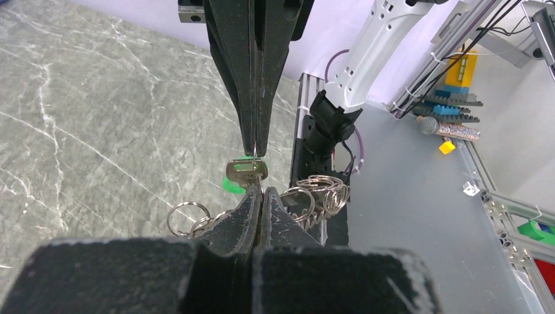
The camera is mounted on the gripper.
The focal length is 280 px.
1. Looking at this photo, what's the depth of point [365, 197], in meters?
0.580 m.
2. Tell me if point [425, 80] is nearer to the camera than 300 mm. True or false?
False.
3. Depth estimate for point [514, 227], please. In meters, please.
0.673 m.
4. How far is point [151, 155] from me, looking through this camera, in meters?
0.489 m.
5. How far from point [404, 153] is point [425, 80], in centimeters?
21.0 cm.
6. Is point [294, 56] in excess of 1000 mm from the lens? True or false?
False.
